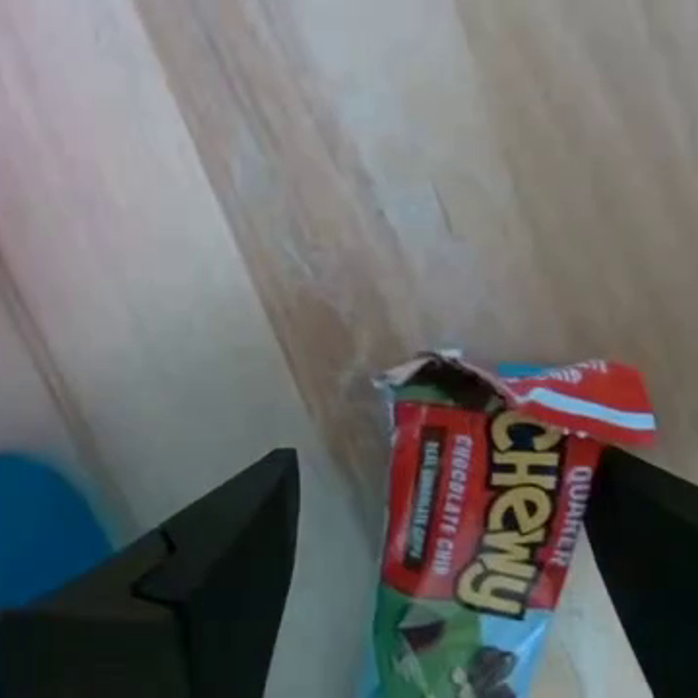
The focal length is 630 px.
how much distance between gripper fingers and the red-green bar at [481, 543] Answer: 26 millimeters
